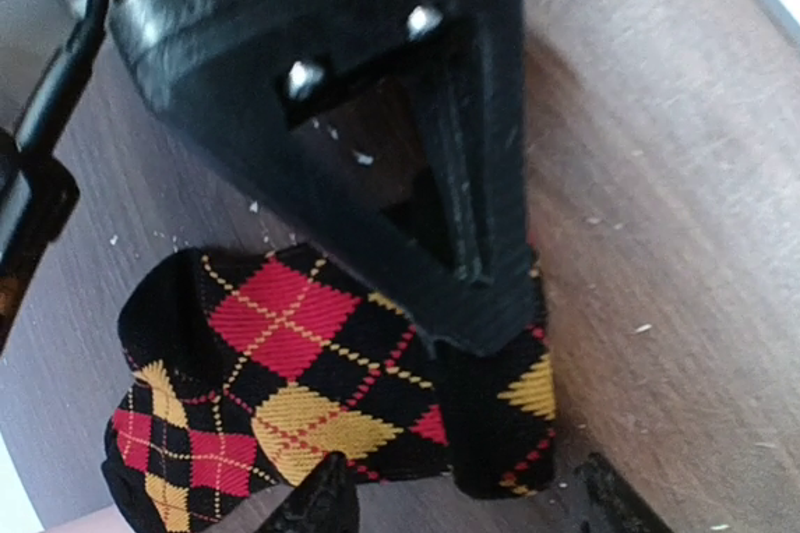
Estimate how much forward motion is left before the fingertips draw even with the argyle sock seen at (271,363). approx. 1.7 inches
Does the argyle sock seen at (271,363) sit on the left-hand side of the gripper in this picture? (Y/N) Y
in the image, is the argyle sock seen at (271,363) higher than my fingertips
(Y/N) Y
